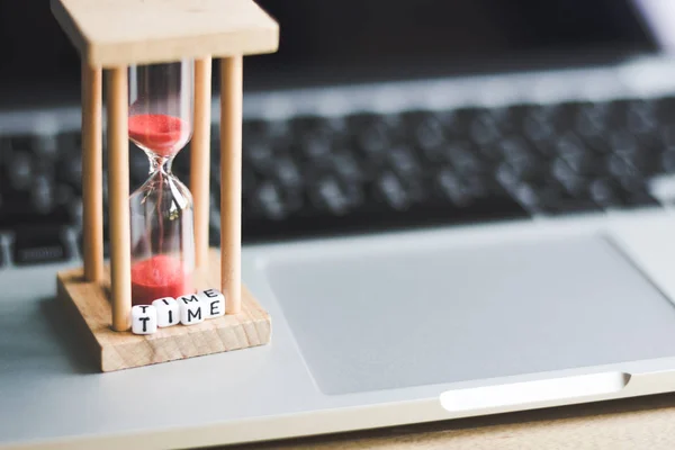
### Looking at this picture, how long is the wooden base of hourglass located at 163,339, in millimeters?
53 mm.

### I'm curious how long the black keyboard key located at 39,245 is. Report lengths in millimeters.
16 mm.

### How long is the wooden post located at 118,197 please, in millimeters?
65 mm.

### What's the actual width across the wooden post located at 118,197, in millimeters?
5 mm.

### What's nearer the camera in this picture, the wooden post located at 118,197 or the black keyboard key located at 39,245?
The wooden post.

### How much distance lies between the wooden base of hourglass located at 163,339 and the wooden post located at 118,197, point to point, in millimeters?
39 mm.

